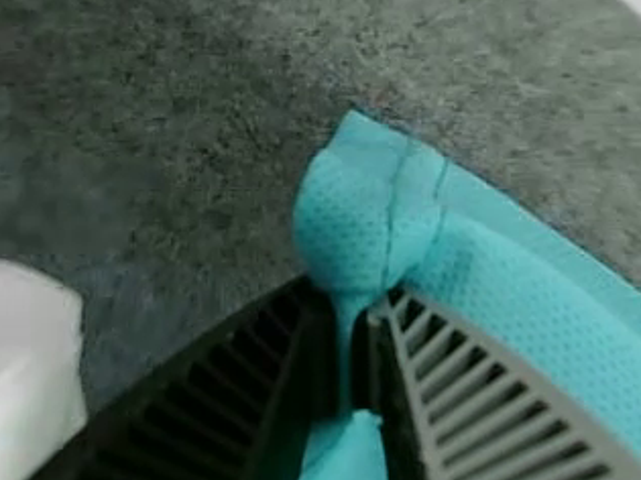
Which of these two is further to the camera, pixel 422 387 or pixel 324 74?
pixel 324 74

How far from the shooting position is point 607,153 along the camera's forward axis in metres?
0.254

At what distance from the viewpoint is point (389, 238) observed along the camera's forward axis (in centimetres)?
13.0

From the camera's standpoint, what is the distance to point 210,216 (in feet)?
0.704

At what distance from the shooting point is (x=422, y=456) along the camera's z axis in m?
0.097

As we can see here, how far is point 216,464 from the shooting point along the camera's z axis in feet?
0.319

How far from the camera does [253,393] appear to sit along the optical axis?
11.1cm

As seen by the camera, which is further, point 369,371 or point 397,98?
point 397,98

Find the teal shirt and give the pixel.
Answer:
[389, 208]

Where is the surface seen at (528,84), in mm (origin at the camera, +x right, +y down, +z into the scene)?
(57, -43, 250)

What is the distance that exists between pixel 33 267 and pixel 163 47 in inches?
2.33

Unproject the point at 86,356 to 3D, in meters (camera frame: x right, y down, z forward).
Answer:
(-0.048, 0.024, 0.198)

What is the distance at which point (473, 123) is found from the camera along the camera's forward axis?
24.2cm

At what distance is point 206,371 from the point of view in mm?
110

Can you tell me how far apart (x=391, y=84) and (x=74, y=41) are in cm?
7.9

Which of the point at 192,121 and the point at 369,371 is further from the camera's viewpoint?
the point at 192,121

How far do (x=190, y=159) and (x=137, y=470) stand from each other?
128mm

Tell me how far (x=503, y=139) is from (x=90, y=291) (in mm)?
113
